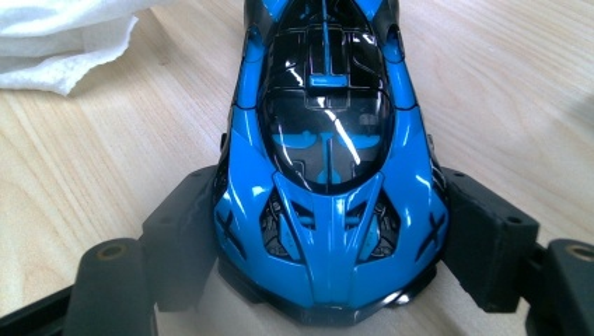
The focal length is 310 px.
Operator: How far from the spot at x=537, y=198 is the spot at x=339, y=142 (cm)? Leave out the unit.
Robot: 8
Operator: Depth difference? the spot at x=51, y=73 vs. the spot at x=339, y=142. Answer in cm. Leave out the unit.
Robot: 6
Operator: Now determine: the spot at x=537, y=198 or the spot at x=314, y=318, which is farther from the camera?
Robot: spot at x=537, y=198
Operator: The spot at x=125, y=168 vs the spot at x=266, y=172, which is nearer the lens?
Robot: spot at x=266, y=172
Operator: What's the as-the-crow-flies distance from the spot at x=139, y=198 to the spot at x=51, y=73 (cm)? Leave out the unit.
Robot: 9
Operator: Compute the norm of the vector from the spot at x=266, y=172 to the spot at x=314, y=318. Answer in cm. Leave out the unit.
Robot: 4
Operator: Find the depth of the spot at x=139, y=198. Answer in cm. Leave out the unit.
Robot: 11
